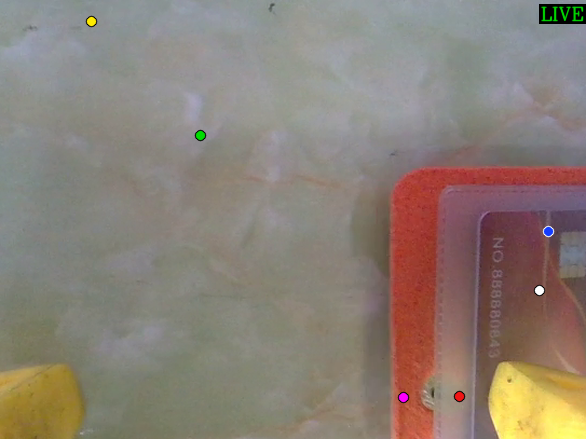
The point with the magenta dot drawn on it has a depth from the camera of 10.0 cm.
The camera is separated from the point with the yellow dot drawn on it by 8.7 cm.
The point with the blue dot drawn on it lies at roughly 10.0 cm from the camera.
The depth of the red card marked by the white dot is 10.1 cm.
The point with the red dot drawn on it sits 10.0 cm from the camera.
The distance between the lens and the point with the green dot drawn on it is 9.3 cm.
